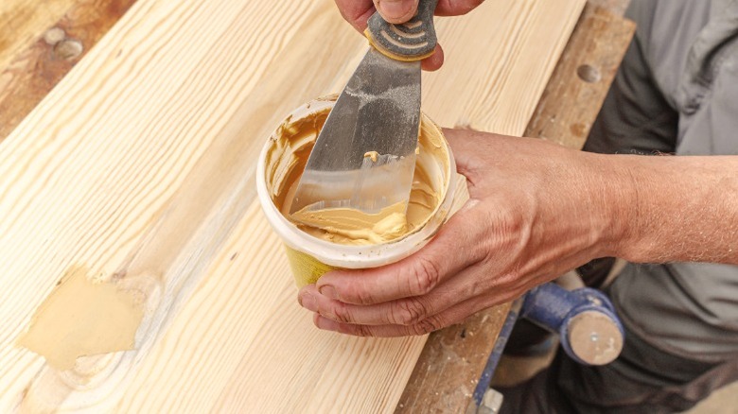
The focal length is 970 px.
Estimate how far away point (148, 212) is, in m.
0.601
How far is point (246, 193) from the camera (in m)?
0.618
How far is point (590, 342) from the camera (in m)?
0.668
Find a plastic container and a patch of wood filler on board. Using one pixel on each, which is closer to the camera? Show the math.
Plastic container: at (328, 252), depth ≈ 49.2 cm
Patch of wood filler on board: at (83, 319), depth ≈ 56.4 cm
Compare the depths: 49.2 < 56.4
Closer to the camera: plastic container
